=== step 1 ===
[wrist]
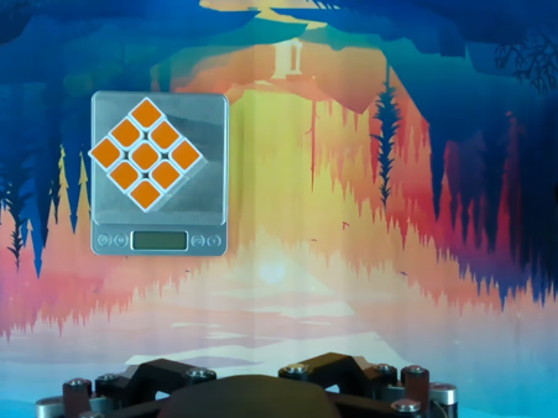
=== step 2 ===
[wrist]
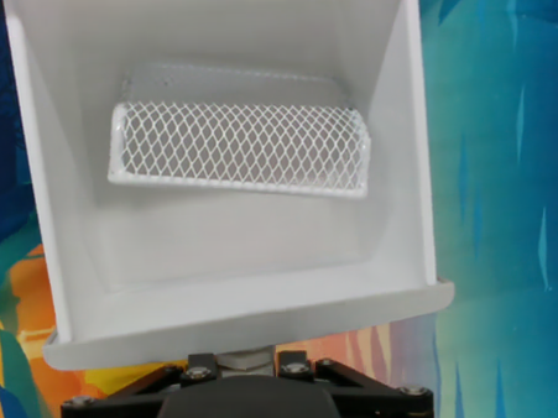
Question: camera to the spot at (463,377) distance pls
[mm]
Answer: About 440 mm

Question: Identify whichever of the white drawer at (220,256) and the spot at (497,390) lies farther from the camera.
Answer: The spot at (497,390)

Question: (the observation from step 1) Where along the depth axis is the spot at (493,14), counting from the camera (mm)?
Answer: About 462 mm

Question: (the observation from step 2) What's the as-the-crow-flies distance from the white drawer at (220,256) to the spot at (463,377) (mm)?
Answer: About 243 mm

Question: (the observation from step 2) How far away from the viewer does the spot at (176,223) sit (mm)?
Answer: About 300 mm

